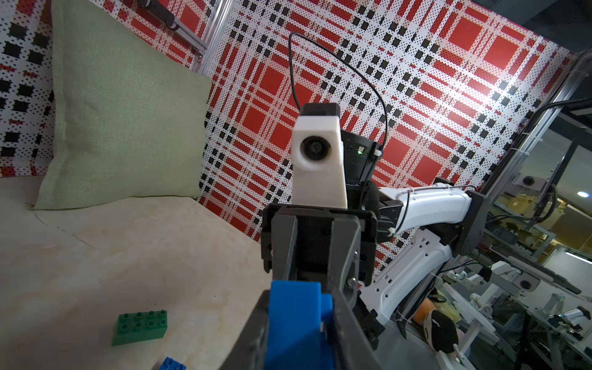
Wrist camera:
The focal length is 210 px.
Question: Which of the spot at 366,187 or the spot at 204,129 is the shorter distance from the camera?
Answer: The spot at 366,187.

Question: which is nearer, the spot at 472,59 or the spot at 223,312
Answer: The spot at 223,312.

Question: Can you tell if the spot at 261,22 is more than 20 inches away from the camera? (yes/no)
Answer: Yes.

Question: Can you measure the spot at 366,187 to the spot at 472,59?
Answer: About 27.4 inches.

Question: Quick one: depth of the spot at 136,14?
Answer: About 20.2 inches.

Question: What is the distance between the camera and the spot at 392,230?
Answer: About 11.3 inches.

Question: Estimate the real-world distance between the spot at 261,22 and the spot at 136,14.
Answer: About 14.4 inches.

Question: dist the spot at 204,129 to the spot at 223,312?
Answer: About 21.2 inches.

